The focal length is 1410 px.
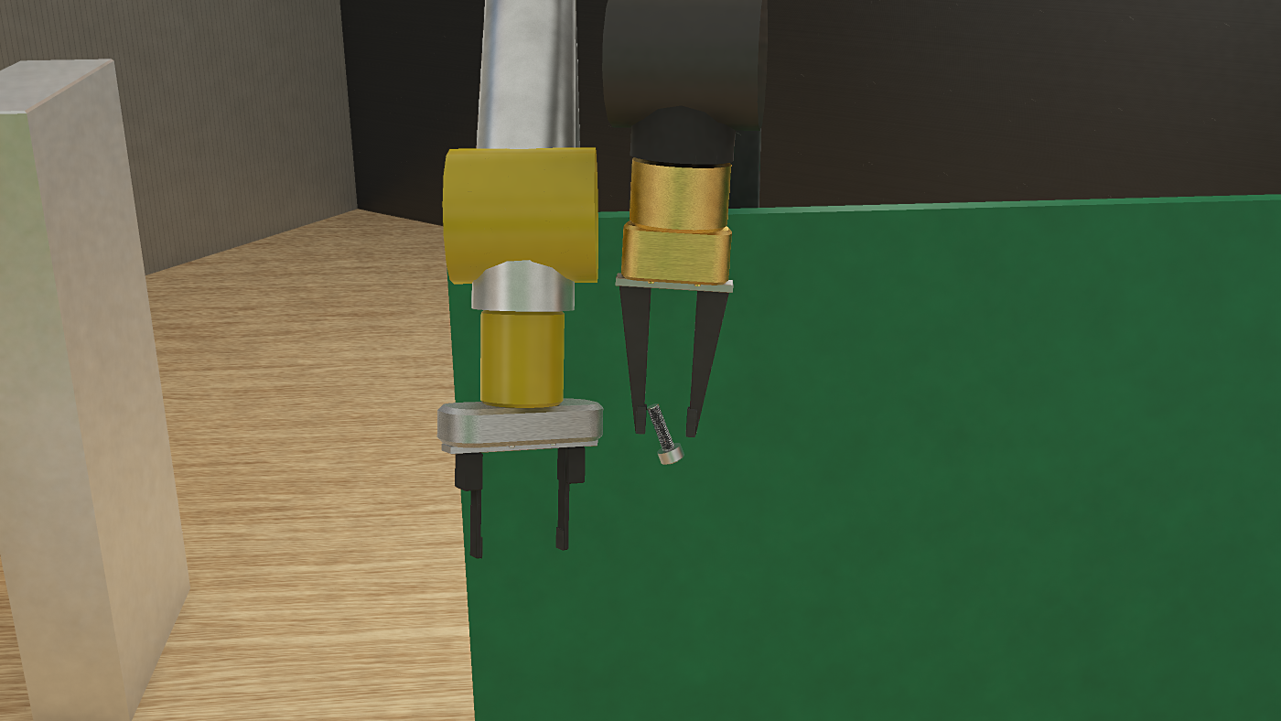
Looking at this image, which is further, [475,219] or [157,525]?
[157,525]

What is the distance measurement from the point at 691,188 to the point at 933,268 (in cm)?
43.8

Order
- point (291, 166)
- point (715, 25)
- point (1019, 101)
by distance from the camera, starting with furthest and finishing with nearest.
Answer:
point (291, 166) → point (1019, 101) → point (715, 25)

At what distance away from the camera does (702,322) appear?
3.425 ft

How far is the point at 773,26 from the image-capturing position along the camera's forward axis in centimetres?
484.6

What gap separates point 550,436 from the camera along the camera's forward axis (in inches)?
41.47

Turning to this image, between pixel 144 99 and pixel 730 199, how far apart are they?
440.6cm

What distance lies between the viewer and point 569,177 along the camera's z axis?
101.4 cm

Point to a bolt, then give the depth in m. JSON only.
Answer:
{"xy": [669, 447], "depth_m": 1.069}

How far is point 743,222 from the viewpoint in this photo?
4.331ft

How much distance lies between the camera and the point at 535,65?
110.8 centimetres

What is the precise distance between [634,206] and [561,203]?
5.3 cm

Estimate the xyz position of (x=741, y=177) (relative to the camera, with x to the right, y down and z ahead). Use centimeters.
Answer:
(10.1, -18.3, 140.2)

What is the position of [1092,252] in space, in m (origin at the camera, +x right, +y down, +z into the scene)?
(0.435, -0.104, 1.354)

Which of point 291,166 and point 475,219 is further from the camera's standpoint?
point 291,166

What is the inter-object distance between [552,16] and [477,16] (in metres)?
4.587

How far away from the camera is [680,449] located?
1.068 m

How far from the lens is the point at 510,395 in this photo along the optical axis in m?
1.038
